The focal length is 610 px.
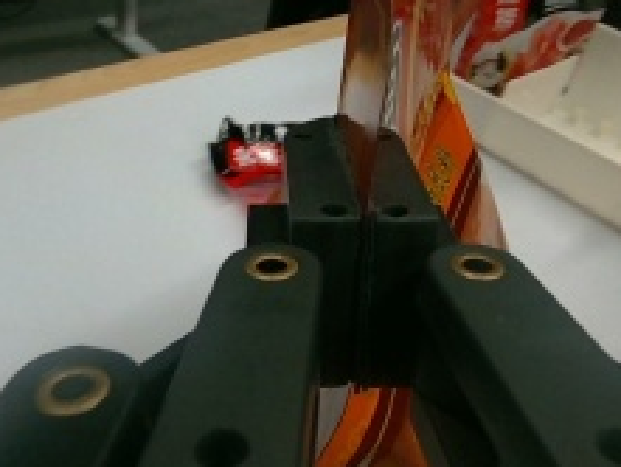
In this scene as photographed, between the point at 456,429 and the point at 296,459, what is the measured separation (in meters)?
0.030

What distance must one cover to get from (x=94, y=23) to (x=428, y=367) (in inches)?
87.51

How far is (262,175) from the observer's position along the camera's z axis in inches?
16.21

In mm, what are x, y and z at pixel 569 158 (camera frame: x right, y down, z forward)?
(190, -55, 450)

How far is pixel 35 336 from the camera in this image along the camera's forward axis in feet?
0.982

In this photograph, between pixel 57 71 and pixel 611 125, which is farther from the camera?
pixel 57 71

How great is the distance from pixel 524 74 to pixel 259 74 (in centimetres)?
22.9

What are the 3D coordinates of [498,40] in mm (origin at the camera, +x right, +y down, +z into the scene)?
(148, -151, 473)

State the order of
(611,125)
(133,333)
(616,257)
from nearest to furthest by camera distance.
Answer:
(133,333) → (616,257) → (611,125)

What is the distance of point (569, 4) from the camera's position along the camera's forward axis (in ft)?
1.608

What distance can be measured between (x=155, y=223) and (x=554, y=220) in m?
0.286

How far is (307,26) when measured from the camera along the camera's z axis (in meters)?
0.685

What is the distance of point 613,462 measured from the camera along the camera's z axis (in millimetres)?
49

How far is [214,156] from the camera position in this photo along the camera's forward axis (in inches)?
16.23

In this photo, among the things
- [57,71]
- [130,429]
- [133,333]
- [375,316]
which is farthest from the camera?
[57,71]

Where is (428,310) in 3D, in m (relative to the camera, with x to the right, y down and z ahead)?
(0.014, 0.009, 0.076)

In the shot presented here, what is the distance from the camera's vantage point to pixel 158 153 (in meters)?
0.431

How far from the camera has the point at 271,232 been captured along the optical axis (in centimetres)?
9.5

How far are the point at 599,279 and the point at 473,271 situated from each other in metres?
0.375

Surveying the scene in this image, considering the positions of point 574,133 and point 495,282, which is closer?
point 495,282

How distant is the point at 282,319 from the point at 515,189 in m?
0.440

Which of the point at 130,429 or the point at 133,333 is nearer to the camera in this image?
the point at 130,429

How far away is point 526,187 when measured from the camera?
18.88 inches
